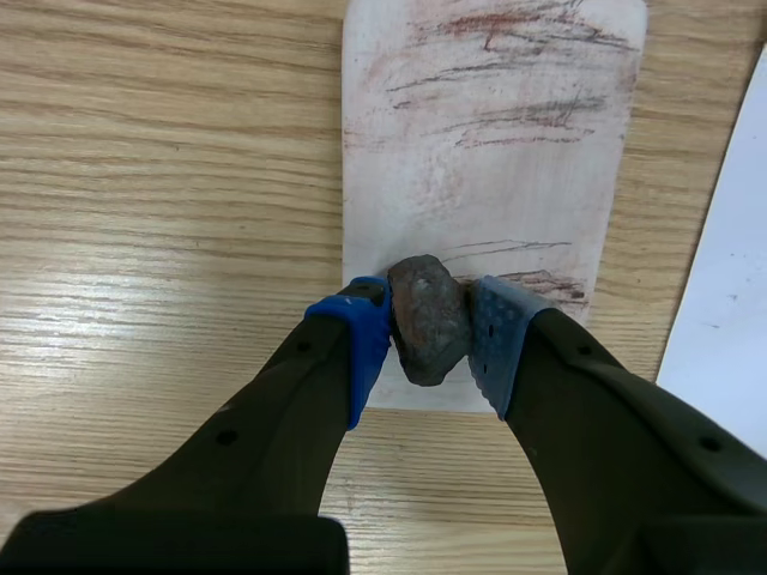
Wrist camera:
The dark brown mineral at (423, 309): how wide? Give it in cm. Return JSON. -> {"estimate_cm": 1.9}
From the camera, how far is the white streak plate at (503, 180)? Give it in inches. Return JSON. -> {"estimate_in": 3.9}
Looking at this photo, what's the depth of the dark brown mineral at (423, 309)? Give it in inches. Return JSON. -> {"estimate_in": 4.6}
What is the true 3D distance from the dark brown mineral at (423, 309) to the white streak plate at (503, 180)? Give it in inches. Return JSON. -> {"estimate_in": 1.4}
